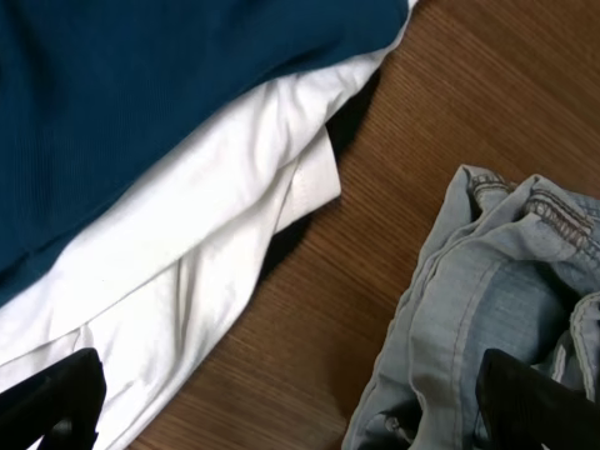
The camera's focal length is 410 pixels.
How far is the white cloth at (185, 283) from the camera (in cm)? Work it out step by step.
Physical size ≈ 7.3 cm
Opposite edges: (116, 204), (226, 330)
Size in pixels = √((226 - 116)² + (330 - 204)²) = 167 px
Depth = focal length × physical size / size in pixels = 410 × 7.3 / 167 = 17.9 cm
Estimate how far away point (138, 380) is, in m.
0.168
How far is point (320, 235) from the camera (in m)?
0.200
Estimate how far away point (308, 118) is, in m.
0.161
